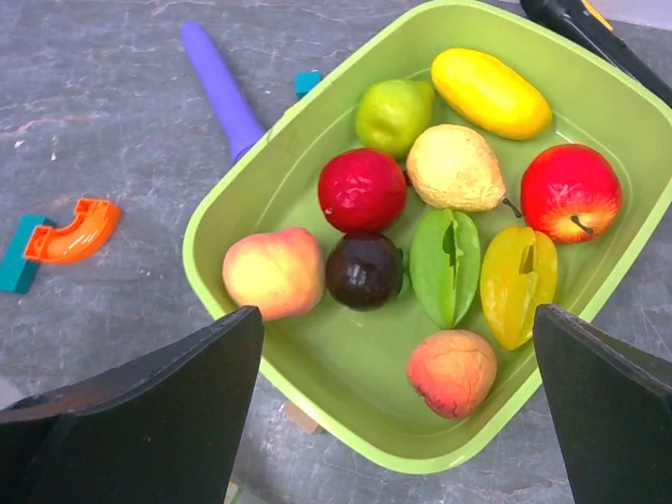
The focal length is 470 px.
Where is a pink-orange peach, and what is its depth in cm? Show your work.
Position in the image: (453, 358)
Edge pixels: (423, 339), (483, 400)
Apparent span = √((483 − 423)² + (400 − 339)²) = 86 px
Real span ≈ 5.9 cm
Depth = focal length × real span / apparent span = 470 × 5.9 / 86 = 32.2 cm
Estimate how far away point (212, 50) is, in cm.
48.6
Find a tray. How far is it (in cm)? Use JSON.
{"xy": [338, 350], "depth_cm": 38.9}
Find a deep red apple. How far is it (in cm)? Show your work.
Position in the image: (570, 184)
Edge pixels: (527, 167), (614, 219)
Apparent span = √((614 − 527)² + (219 − 167)²) = 101 px
Real span ≈ 7.8 cm
Depth = focal length × real span / apparent span = 470 × 7.8 / 101 = 36.3 cm
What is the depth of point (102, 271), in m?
0.433
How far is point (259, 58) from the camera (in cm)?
51.1
